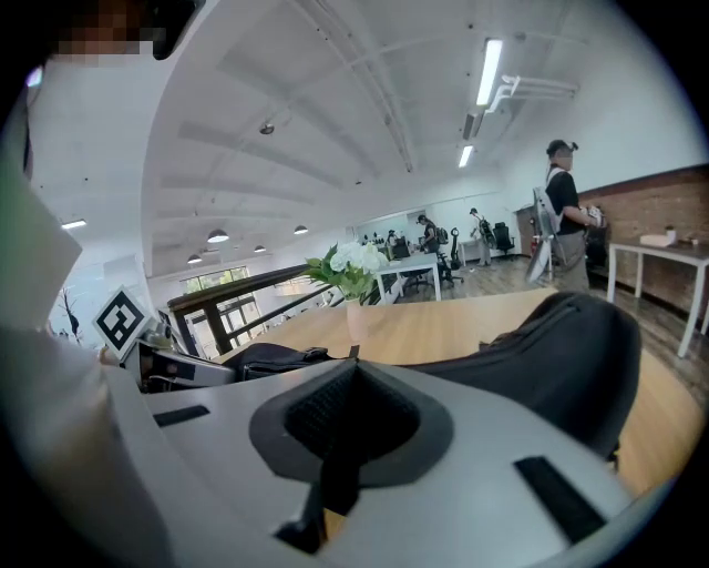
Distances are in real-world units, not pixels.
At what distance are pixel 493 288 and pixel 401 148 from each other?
3737 millimetres

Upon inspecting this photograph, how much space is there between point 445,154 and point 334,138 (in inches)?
124.74

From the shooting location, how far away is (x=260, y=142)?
2453mm

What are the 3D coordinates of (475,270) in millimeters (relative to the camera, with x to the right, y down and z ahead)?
(3023, -265, 3700)

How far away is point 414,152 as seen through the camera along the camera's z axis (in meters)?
3.73

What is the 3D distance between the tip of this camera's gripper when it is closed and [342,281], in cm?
35.5

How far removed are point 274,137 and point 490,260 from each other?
5.86m

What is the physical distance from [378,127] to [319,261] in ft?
12.73

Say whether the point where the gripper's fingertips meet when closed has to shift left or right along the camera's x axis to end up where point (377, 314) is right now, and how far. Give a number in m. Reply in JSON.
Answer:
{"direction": "right", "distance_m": 0.093}

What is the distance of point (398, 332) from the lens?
1.595ft

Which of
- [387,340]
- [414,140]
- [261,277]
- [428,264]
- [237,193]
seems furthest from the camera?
[237,193]

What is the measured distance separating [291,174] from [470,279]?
16.516ft

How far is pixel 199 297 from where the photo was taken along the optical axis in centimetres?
56.0

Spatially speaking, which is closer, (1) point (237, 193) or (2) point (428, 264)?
(2) point (428, 264)

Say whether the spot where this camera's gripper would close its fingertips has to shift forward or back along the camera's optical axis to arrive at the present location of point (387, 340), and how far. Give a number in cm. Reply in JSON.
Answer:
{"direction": "forward", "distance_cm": 35.3}

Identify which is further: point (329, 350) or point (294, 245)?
point (294, 245)

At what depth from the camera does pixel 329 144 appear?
3.10 meters

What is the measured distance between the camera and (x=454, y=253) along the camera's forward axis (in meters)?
3.11

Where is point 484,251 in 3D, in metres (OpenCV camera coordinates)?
(3.513, -0.801, 3.884)

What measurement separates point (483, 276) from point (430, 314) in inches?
139.79

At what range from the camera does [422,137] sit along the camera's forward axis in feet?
9.98

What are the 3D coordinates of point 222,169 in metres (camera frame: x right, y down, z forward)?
(-2.903, -2.421, 2.657)

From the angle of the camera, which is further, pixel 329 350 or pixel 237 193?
pixel 237 193

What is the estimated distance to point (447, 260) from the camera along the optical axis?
11.413ft

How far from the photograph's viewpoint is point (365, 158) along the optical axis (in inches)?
152.10

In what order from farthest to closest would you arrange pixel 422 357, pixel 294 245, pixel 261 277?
pixel 294 245 → pixel 261 277 → pixel 422 357

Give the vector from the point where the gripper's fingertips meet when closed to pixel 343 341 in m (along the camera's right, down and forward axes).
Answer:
(-0.030, 0.136, 0.400)
